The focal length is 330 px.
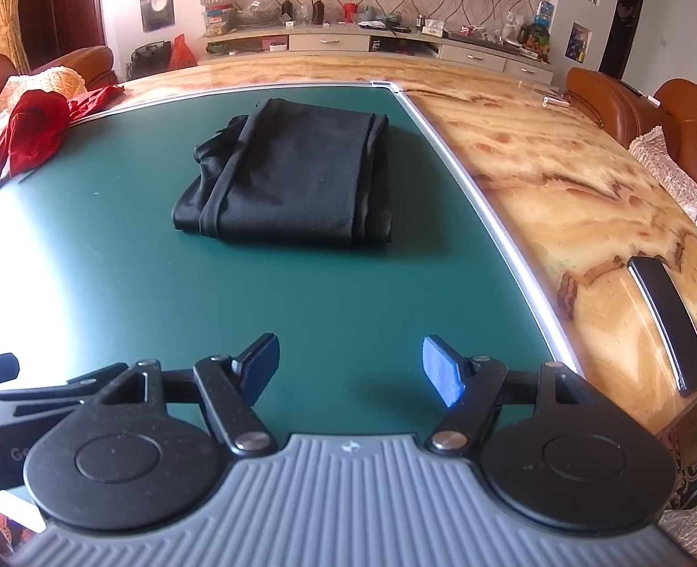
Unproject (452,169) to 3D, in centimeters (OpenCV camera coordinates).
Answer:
(10.9, -11.8, 32.2)

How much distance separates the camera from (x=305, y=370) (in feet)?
0.60

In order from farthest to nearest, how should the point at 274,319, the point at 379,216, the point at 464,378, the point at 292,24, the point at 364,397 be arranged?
the point at 292,24
the point at 379,216
the point at 274,319
the point at 364,397
the point at 464,378

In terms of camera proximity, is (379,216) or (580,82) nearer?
(379,216)

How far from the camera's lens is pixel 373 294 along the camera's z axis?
0.22 meters

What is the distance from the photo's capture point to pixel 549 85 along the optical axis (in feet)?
5.74

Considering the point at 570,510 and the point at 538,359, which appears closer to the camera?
the point at 570,510

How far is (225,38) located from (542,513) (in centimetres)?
214.5

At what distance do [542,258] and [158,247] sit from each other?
33.1 cm

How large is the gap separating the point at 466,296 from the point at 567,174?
32.3 cm

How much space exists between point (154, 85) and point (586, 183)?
2.752 feet

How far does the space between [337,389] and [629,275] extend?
32.8cm

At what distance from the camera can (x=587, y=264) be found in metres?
0.27

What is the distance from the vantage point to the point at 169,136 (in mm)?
348

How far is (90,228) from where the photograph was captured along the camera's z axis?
9.56 inches

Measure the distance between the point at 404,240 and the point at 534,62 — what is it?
2.36m

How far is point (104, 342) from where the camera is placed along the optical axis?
17.7cm

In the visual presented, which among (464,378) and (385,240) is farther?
(385,240)

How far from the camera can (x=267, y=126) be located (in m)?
0.31

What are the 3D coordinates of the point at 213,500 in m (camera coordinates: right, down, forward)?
(-0.021, 0.035, 0.042)

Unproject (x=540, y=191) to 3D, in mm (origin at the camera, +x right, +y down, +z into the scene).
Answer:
(231, -108, 341)

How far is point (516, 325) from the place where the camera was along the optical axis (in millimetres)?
208

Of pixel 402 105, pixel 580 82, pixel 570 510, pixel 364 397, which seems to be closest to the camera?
pixel 570 510
